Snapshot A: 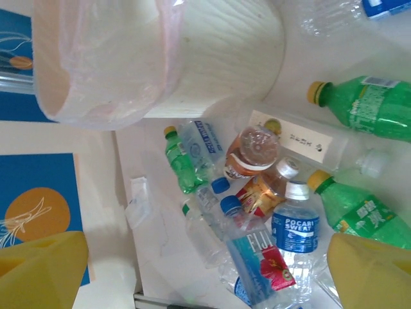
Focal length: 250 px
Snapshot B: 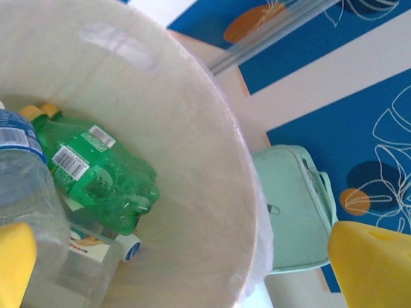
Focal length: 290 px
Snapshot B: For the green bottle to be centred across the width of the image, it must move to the right.
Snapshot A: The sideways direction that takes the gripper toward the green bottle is right.
